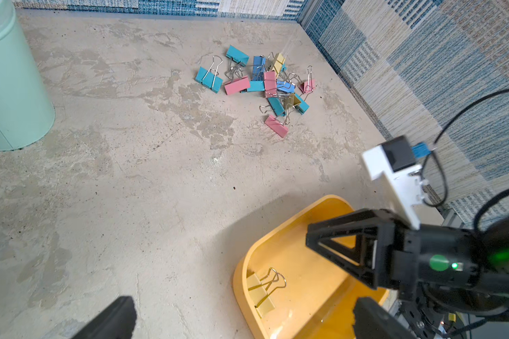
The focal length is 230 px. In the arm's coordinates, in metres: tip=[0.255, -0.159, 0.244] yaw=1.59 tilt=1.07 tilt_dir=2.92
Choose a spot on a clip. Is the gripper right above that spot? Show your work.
Clip: pixel (208, 82)
Where the gripper would land: (172, 321)
Error right in the picture ≈ 0.006 m
Error up in the picture ≈ 0.389 m
Picture right, in the arm's axes = (cos(yaw), sin(yaw)) = (cos(1.59), sin(1.59)) = (-0.019, 1.000)
Picture up, in the arm's axes = (-sin(yaw), cos(yaw)) = (-1.000, -0.019)
Move = error right · picture right + error up · picture up = 0.006 · (-0.019, 1.000) + 0.389 · (-1.000, -0.019) = (-0.389, -0.001) m
Target = tip + move = (0.255, -0.159) + (-0.389, -0.001) = (-0.134, -0.160) m
Distance to move = √((-0.389)² + (-0.001)²) = 0.389 m
Lined up (within 0.02 m)? 0.389 ≥ 0.02, so no
